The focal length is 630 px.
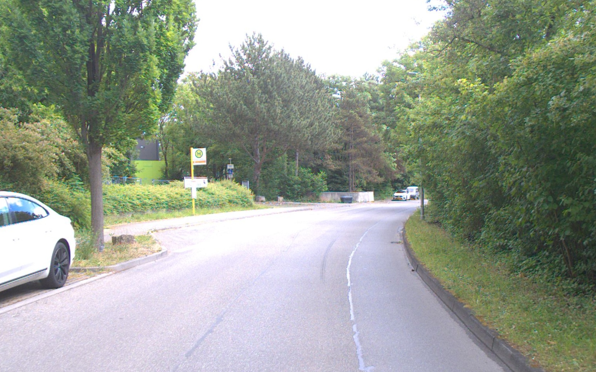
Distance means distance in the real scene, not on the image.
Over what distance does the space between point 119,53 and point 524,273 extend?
8397mm

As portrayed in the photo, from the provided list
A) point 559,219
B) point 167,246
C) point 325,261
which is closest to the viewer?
point 559,219

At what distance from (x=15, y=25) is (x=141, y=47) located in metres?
2.29

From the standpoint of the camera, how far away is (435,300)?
904 centimetres

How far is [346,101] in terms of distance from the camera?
70.9m

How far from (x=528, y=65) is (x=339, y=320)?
3871 mm

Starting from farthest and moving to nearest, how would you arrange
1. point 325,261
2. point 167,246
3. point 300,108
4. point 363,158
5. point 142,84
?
1. point 363,158
2. point 300,108
3. point 167,246
4. point 325,261
5. point 142,84

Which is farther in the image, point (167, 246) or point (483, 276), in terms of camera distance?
point (167, 246)

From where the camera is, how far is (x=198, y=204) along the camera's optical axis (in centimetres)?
3611

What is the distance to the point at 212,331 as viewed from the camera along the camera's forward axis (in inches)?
274

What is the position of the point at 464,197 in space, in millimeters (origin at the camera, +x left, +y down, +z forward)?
(-4485, 287, 16851)

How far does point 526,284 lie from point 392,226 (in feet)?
54.3

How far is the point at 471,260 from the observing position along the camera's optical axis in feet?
38.7

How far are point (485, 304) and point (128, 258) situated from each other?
7.54 meters

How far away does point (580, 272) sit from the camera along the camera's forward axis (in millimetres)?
9731

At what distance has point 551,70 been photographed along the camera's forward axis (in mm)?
7615

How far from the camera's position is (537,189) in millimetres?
9596

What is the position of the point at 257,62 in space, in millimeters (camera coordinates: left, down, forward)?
(3631, -10476, 55916)

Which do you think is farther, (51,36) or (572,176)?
(51,36)

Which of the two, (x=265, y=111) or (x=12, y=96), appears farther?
(x=265, y=111)

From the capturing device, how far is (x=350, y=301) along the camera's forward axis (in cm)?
895

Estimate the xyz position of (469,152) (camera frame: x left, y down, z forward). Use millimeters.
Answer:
(-3755, -700, 13748)

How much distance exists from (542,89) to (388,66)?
21.8 meters
